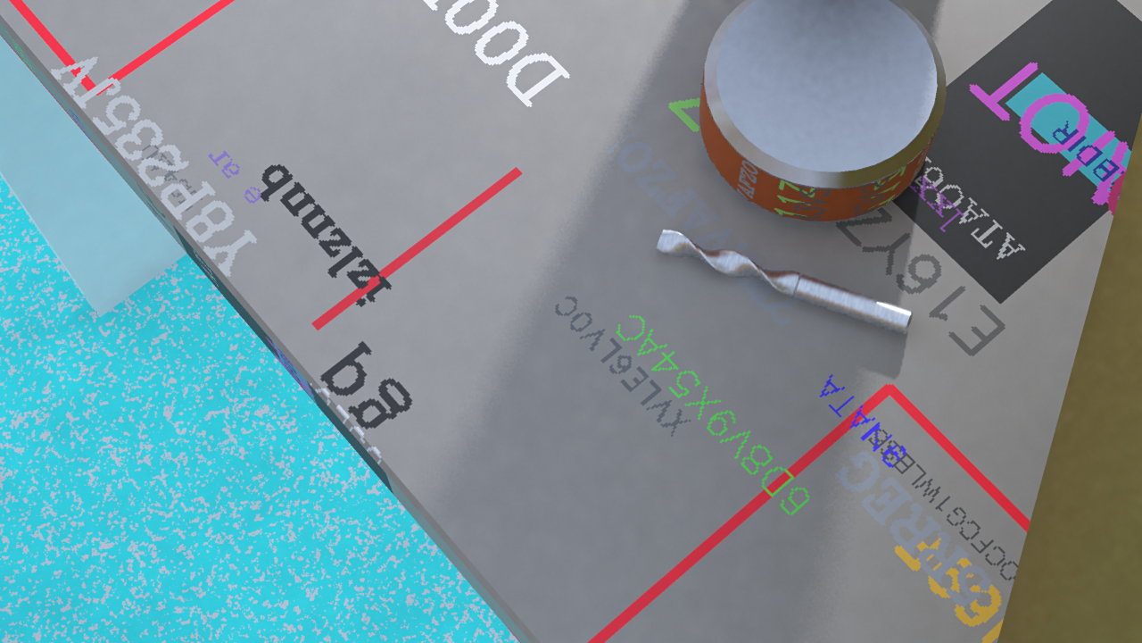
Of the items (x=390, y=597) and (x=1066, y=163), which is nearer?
(x=1066, y=163)

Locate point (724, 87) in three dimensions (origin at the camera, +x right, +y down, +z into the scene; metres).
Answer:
(0.054, -0.081, 0.588)

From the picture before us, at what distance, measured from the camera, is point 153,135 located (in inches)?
24.52

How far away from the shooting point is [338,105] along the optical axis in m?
0.627

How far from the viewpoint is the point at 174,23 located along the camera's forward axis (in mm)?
641

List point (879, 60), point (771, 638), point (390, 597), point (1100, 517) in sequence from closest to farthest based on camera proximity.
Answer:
point (1100, 517), point (771, 638), point (879, 60), point (390, 597)

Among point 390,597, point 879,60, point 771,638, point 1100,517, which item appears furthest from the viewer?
point 390,597

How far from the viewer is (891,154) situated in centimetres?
57.8

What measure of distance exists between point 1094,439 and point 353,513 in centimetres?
94.5

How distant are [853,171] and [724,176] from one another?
0.051 m

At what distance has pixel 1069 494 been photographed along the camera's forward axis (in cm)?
50.9

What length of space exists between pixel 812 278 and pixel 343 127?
180mm

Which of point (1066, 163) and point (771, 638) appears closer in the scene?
point (771, 638)

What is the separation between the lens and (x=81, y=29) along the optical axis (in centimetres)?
64.1

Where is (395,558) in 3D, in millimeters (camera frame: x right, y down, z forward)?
(-141, 191, 1360)

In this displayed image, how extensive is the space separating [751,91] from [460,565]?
0.191 metres

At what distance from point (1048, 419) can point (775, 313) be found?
0.327 ft

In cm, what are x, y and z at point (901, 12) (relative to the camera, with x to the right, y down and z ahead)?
(11.7, -10.9, 59.9)

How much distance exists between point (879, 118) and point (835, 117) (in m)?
0.015

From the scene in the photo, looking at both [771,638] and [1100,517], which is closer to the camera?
[1100,517]

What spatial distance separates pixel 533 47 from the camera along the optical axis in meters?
0.636

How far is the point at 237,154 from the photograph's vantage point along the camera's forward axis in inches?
24.39

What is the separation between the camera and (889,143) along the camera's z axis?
22.81 inches
